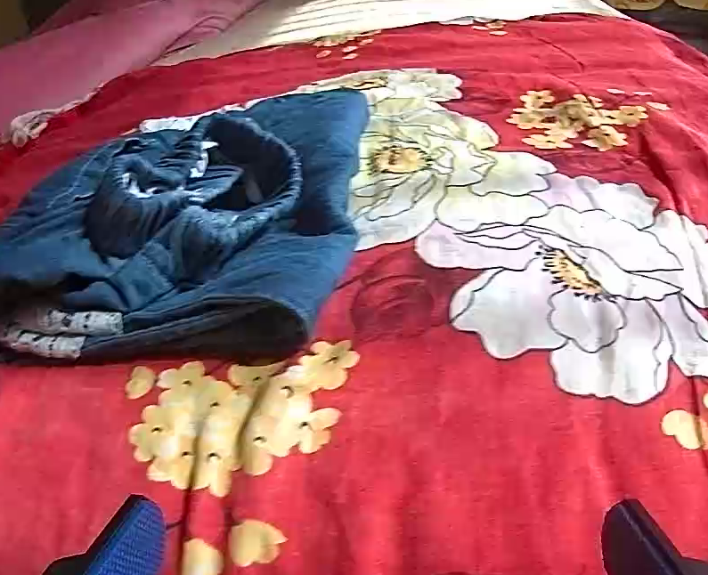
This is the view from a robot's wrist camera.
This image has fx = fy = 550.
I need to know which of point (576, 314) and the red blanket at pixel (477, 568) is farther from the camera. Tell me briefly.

Farther: point (576, 314)

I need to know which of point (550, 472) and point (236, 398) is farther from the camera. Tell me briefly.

Farther: point (236, 398)

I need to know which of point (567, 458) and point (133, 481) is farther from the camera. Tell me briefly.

Farther: point (133, 481)

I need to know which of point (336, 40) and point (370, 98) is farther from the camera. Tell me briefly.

Farther: point (336, 40)

